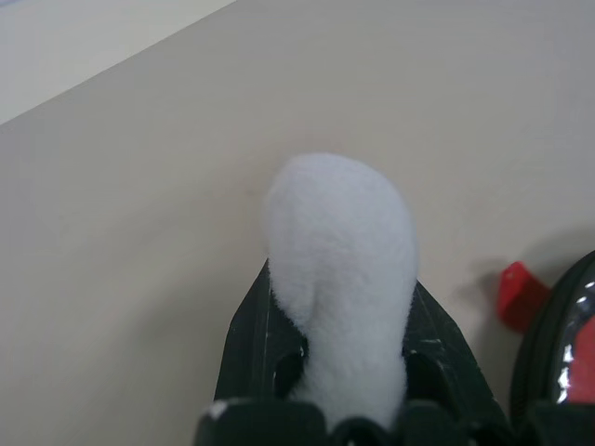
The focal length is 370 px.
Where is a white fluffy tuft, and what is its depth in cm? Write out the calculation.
Location: (339, 225)
Opposite edges: (274, 292), (413, 290)
Span in pixels = √((413 − 274)² + (292 − 290)²) = 139 px
Actual span ≈ 2.5 cm
Distance = focal length × actual span / span in pixels = 370 × 2.5 / 139 = 6.7 cm
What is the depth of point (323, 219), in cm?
6.3
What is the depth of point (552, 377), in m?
0.129
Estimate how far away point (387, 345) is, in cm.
6.0
